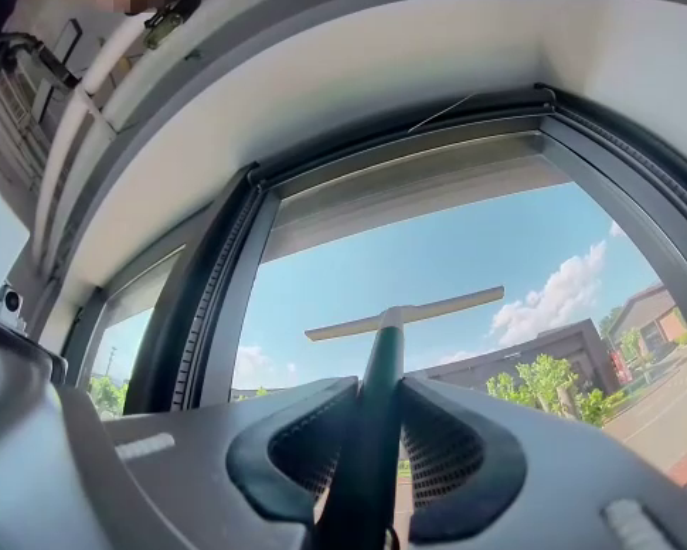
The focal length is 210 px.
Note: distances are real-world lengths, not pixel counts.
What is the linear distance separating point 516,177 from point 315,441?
0.595 metres

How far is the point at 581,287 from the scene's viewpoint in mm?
221

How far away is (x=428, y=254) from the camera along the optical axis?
1.273 ft

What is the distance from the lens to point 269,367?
1.204ft

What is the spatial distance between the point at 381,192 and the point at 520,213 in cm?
33.5

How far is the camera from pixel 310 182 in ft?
1.692

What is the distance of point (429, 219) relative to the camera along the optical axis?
42.9 cm

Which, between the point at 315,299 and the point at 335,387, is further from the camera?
the point at 315,299

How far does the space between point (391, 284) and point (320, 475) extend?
0.339m

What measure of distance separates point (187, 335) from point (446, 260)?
43.2 cm

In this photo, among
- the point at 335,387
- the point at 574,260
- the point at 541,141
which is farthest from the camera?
the point at 541,141

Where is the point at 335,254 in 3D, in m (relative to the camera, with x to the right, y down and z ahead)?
(-0.019, -0.045, 0.474)

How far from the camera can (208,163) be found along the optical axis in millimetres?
571

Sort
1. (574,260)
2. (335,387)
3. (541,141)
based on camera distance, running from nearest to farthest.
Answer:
1. (335,387)
2. (574,260)
3. (541,141)

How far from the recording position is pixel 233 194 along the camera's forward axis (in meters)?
0.455

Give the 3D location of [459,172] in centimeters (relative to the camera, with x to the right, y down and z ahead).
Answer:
(28.4, -26.5, 46.3)

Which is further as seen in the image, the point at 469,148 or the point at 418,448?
the point at 469,148

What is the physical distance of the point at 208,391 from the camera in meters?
0.249

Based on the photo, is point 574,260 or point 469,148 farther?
point 469,148

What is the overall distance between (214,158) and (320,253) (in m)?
0.444

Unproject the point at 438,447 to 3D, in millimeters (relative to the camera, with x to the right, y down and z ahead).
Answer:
(34, 68, 65)

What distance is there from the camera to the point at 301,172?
1.562 feet

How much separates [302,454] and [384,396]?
4.9 cm
